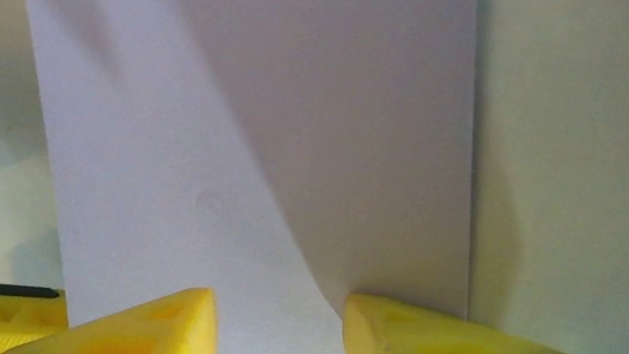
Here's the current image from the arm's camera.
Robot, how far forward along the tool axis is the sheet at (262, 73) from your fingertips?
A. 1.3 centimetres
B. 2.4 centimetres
A. 1.3 centimetres
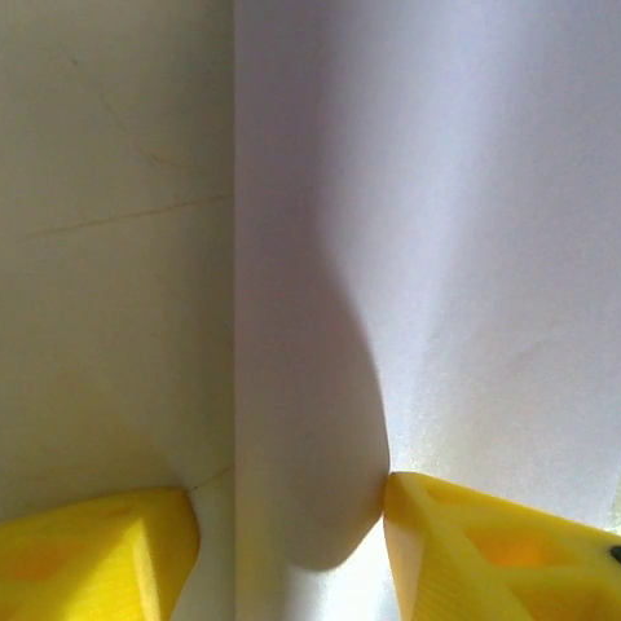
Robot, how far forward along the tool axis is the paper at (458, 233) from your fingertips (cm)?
0.7 centimetres.
